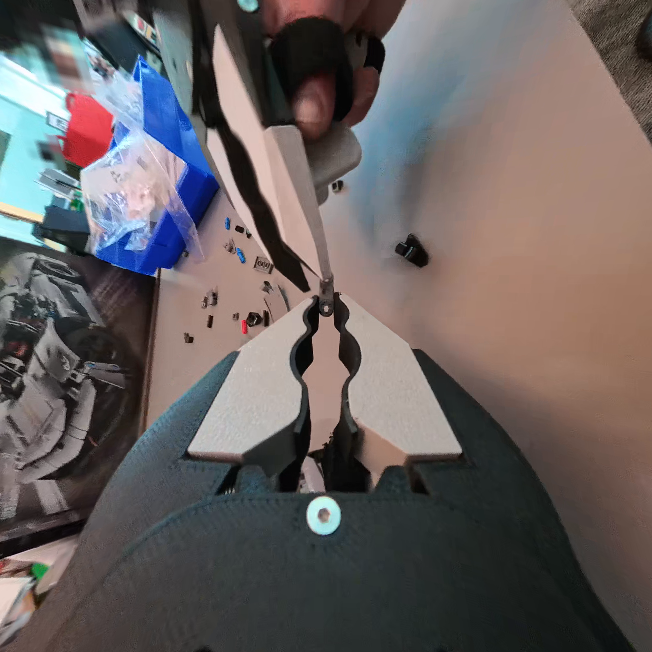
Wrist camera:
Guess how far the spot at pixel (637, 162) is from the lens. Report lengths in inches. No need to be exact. 5 inches
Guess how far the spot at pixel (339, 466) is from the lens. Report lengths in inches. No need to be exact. 7 inches
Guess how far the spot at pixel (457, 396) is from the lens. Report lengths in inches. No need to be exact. 3 inches
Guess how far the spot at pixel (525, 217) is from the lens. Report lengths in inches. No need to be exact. 5 inches
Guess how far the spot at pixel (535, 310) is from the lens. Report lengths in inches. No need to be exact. 5 inches
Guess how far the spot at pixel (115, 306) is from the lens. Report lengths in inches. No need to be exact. 19 inches
